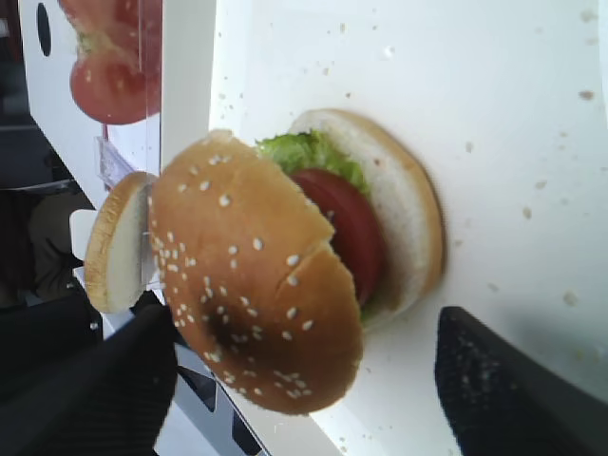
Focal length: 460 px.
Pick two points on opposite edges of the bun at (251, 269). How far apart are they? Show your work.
Real size ≈ 8.4 cm
Edge pixels: (202, 140), (306, 413)
Apparent size = sqrt((306 - 202)^2 + (413 - 140)^2) = 292 px
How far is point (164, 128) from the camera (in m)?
0.249
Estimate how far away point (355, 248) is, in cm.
14.2
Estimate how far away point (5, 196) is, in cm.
171.1
